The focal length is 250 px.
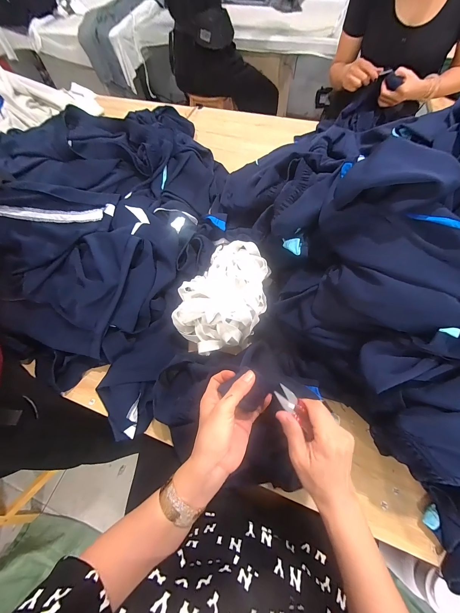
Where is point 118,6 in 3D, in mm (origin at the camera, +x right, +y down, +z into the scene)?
(-667, -1799, 1480)

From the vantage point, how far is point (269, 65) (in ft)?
4.793

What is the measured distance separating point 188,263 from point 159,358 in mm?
217

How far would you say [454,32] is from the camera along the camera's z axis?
0.720 metres

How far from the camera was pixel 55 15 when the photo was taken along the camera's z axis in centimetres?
157.2

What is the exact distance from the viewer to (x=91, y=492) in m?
1.064

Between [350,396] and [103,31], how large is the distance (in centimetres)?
225.8

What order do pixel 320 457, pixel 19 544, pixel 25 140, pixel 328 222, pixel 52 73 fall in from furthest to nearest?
pixel 52 73 → pixel 19 544 → pixel 25 140 → pixel 328 222 → pixel 320 457

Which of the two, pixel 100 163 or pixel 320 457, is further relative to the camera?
pixel 100 163

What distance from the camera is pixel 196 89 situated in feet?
4.373

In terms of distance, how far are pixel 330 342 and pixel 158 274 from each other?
0.355 metres

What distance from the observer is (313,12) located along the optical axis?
1242 millimetres

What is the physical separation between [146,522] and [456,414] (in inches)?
15.43

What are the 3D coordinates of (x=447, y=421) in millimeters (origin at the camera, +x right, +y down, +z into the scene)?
(274, 145, 311)

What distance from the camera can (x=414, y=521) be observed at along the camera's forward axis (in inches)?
15.21

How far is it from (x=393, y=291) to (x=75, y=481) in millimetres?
1407

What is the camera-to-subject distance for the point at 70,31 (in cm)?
164.7

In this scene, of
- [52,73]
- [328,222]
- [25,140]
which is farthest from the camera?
[52,73]

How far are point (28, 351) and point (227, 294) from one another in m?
0.450

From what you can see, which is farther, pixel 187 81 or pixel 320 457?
pixel 187 81

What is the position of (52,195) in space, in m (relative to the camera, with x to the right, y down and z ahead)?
(-0.385, -0.241, 0.538)

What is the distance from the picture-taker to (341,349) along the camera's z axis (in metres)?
0.425

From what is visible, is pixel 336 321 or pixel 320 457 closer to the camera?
pixel 320 457
